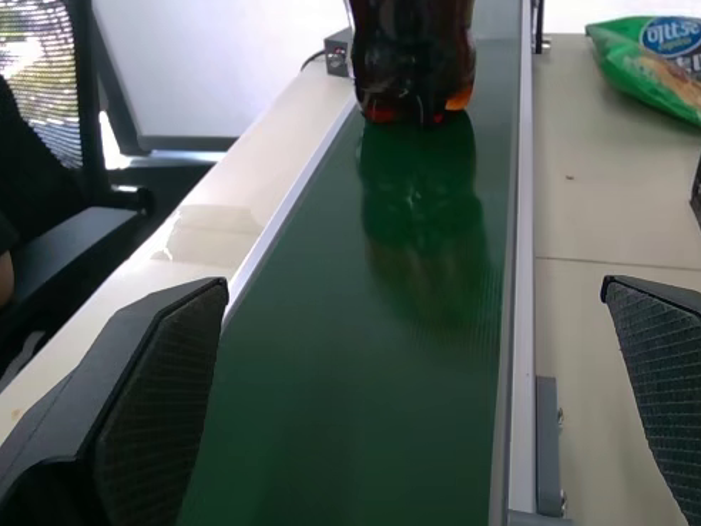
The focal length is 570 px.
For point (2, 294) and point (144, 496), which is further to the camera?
point (2, 294)

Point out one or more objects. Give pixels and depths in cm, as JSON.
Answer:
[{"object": "conveyor", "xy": [379, 365], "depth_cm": 14.5}]

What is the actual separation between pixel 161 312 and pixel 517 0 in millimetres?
445

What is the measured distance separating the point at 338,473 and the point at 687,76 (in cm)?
42.5

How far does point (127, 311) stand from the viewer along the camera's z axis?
0.080 m

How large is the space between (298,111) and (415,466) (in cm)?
40.8

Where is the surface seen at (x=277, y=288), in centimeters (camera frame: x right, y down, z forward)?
(-2.2, 0.8, 17.3)

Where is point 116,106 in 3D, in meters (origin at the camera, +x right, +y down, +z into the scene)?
(-0.430, -0.288, 1.025)

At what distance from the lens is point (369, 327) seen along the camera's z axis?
0.157 metres

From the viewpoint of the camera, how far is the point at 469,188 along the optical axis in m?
0.214

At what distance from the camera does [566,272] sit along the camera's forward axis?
276 mm

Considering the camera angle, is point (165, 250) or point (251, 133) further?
point (251, 133)

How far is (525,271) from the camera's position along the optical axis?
0.171 metres

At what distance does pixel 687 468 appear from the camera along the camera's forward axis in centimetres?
7.7

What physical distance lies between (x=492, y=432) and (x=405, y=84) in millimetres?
179

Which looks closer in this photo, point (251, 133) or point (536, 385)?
point (536, 385)

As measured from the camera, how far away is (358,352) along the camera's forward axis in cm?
14.9

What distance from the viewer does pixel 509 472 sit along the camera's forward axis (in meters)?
0.120
